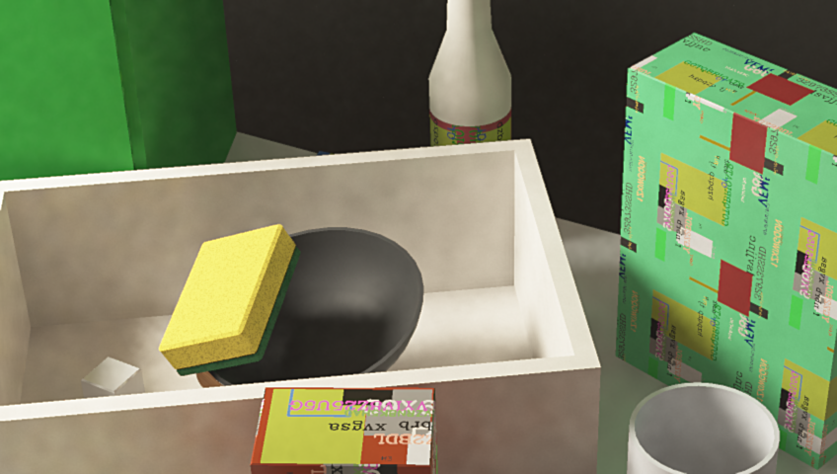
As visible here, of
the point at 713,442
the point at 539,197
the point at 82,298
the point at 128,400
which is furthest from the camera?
the point at 82,298

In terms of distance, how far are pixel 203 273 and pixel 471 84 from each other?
24.8cm

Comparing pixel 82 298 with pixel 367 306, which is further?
pixel 82 298

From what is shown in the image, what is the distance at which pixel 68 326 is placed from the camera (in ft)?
4.030

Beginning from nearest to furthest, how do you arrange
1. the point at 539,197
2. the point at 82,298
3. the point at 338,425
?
the point at 338,425 < the point at 539,197 < the point at 82,298

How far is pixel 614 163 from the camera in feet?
5.240

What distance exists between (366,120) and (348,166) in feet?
1.791

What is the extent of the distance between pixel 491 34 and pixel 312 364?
277 mm

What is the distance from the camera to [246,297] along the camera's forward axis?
3.458ft

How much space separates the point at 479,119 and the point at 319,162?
12.5 centimetres

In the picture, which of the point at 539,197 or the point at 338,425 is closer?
the point at 338,425

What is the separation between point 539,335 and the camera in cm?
114.0

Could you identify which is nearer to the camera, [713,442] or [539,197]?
[713,442]

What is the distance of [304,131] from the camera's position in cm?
177.3

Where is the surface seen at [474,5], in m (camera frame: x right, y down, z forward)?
(0.039, -0.162, 1.189)

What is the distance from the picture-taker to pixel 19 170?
119.4cm

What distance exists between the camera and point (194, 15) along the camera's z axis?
51.06 inches

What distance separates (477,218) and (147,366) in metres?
0.256

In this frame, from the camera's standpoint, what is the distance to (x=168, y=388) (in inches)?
45.90

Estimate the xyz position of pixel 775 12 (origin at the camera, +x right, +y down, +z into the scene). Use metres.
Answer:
(0.302, -0.190, 1.433)

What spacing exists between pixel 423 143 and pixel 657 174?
64.4cm

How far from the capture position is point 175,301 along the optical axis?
4.035 ft

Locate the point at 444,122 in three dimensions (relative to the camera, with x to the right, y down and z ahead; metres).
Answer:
(0.019, -0.083, 1.233)
